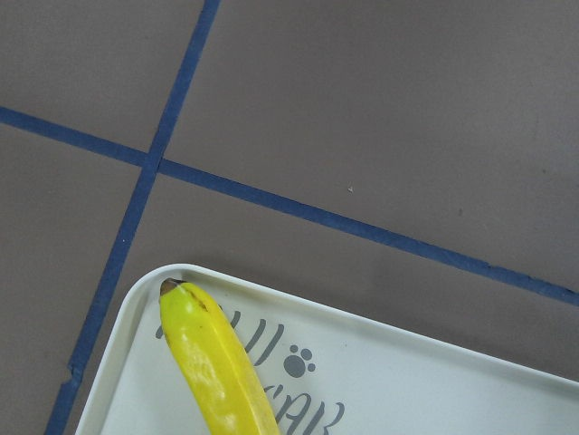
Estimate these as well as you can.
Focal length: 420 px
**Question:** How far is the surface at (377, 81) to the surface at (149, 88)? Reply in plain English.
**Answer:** The straight-line distance between the surface at (377, 81) and the surface at (149, 88) is 15.4 cm.

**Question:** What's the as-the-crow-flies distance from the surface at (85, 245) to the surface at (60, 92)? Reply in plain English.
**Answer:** Measured in 3D, the distance from the surface at (85, 245) to the surface at (60, 92) is 9.9 cm.

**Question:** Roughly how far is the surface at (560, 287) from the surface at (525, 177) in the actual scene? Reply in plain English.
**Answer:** The segment joining the surface at (560, 287) and the surface at (525, 177) has a length of 8.0 cm.

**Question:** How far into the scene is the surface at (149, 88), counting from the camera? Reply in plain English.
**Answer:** The range from the camera to the surface at (149, 88) is 27.3 cm.

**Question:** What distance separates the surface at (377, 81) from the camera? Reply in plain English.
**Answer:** Along the camera's viewing axis, the surface at (377, 81) is 29.3 cm out.

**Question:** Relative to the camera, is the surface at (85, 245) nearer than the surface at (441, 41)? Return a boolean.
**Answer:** True

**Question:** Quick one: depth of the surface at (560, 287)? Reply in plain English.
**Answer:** The depth of the surface at (560, 287) is 29.0 cm.

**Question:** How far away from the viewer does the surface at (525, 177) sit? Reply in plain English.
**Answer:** From the lens, the surface at (525, 177) is about 29.7 cm away.

